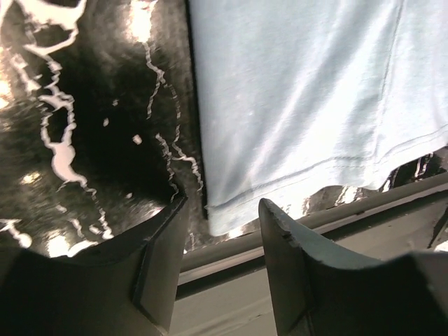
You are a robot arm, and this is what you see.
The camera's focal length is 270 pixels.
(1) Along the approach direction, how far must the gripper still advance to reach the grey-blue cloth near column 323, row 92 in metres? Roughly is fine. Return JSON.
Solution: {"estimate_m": 0.05}
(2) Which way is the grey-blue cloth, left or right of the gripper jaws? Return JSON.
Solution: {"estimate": "right"}
